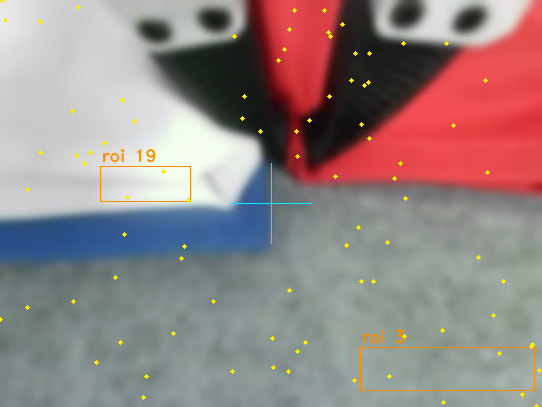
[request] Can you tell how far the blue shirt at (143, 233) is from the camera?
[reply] Roughly 100 millimeters.
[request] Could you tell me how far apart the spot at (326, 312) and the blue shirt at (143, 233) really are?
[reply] Estimated: 52 millimeters.
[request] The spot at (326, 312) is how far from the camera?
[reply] Approximately 103 millimeters.
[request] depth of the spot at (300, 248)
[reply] Somewhere near 109 millimeters.
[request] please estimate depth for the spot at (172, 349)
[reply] That's 98 millimeters.
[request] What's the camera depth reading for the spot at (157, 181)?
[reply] 100 millimeters or so.
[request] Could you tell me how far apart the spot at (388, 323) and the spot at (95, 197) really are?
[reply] Somewhere around 84 millimeters.
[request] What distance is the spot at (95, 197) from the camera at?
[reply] About 101 millimeters from the camera.
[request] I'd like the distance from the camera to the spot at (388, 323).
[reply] Its depth is about 102 millimeters.
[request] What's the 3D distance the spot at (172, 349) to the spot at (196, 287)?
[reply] It comes to 16 millimeters.
